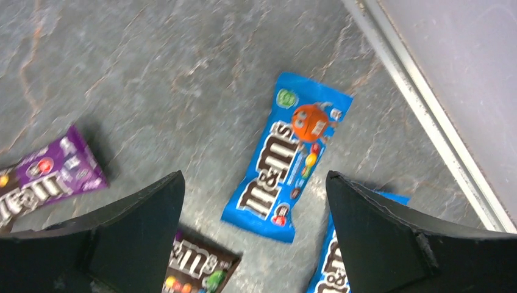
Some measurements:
Input: Splitting the picture with one vertical line so the purple packet near (54, 174) and the blue packet near (311, 106) land on different sides, which side gets the purple packet near (54, 174): left or right?
Output: left
Input: Passing an item from the spot of the purple packet near (54, 174) to the spot of the blue packet near (311, 106), which image direction does it move: right or left?
Output: right
Input: Working up from the photo's lower edge, would the blue packet near (311, 106) be met later than the purple packet near (54, 174)?
Output: yes
